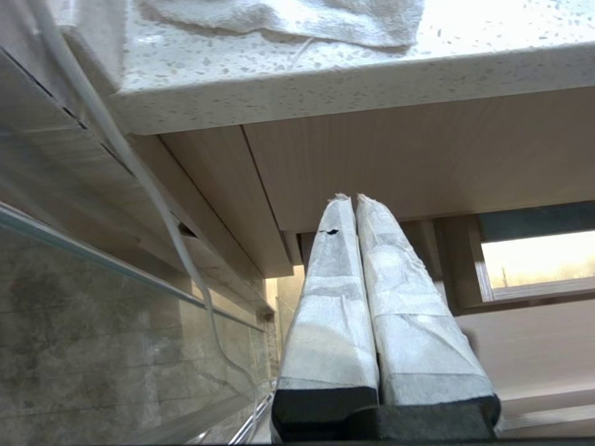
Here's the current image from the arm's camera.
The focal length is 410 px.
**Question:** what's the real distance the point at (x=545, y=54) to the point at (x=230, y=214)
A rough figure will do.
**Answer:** Roughly 296 millimetres

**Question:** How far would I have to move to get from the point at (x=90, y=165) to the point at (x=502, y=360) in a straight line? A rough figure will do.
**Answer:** Roughly 627 millimetres

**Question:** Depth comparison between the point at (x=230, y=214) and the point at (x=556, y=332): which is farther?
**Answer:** The point at (x=556, y=332)

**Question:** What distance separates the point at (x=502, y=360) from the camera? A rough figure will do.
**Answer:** Roughly 609 millimetres

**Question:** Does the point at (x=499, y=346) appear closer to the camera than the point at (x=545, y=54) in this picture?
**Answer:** No

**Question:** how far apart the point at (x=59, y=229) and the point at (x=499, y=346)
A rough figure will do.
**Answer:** Roughly 622 millimetres

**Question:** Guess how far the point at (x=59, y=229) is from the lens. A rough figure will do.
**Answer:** Roughly 211 millimetres

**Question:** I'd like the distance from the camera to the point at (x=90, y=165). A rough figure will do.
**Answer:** Roughly 206 millimetres

